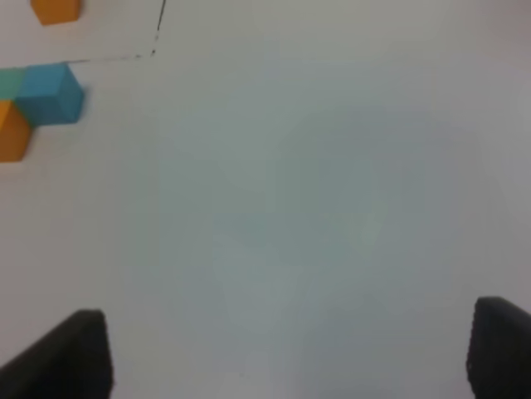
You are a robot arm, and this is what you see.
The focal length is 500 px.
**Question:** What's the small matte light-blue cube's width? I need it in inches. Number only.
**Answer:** 2.2

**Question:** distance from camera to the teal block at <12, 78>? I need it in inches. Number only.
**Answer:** 17.5

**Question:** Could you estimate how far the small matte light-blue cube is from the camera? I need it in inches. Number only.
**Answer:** 16.9

